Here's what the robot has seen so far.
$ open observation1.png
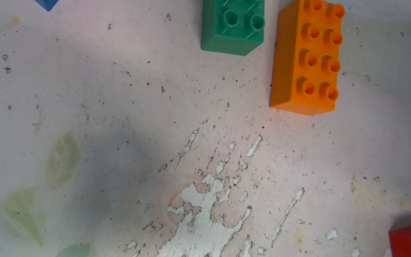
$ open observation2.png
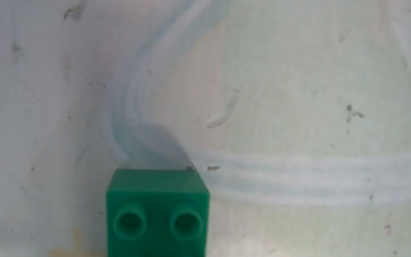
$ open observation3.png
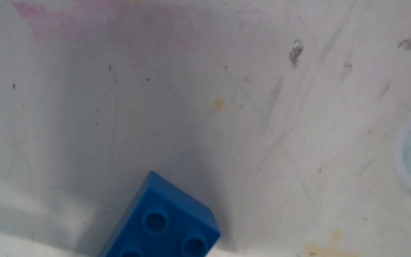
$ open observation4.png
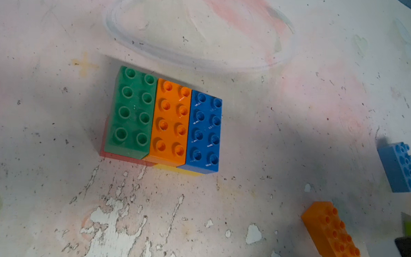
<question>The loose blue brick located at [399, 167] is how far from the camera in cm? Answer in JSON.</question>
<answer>{"estimate_cm": 39.4}</answer>
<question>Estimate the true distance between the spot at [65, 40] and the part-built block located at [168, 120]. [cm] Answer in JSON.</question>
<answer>{"estimate_cm": 12.1}</answer>
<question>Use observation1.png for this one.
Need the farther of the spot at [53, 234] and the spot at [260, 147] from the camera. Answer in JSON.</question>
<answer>{"estimate": "spot at [260, 147]"}</answer>
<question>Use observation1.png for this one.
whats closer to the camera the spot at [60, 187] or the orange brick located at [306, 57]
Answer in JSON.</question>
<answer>{"estimate": "spot at [60, 187]"}</answer>
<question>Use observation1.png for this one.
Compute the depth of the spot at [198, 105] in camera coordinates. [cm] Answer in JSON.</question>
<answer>{"estimate_cm": 15.2}</answer>
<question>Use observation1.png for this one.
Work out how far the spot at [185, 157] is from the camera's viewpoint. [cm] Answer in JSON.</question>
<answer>{"estimate_cm": 14.6}</answer>
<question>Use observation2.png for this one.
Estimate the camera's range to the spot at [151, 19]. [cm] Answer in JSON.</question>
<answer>{"estimate_cm": 7.9}</answer>
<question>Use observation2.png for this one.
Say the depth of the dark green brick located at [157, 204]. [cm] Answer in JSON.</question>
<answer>{"estimate_cm": 6.9}</answer>
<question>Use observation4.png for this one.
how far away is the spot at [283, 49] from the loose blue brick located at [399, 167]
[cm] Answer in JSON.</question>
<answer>{"estimate_cm": 22.7}</answer>
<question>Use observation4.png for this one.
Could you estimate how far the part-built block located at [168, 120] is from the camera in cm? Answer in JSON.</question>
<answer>{"estimate_cm": 19.0}</answer>
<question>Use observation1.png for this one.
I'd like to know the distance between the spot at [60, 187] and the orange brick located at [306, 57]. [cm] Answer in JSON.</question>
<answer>{"estimate_cm": 16.0}</answer>
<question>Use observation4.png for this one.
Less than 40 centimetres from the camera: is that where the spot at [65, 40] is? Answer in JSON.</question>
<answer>{"estimate": true}</answer>
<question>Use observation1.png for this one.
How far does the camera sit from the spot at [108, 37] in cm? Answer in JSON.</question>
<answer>{"estimate_cm": 13.3}</answer>
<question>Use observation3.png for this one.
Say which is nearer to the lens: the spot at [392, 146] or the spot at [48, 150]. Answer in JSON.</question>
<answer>{"estimate": "spot at [48, 150]"}</answer>
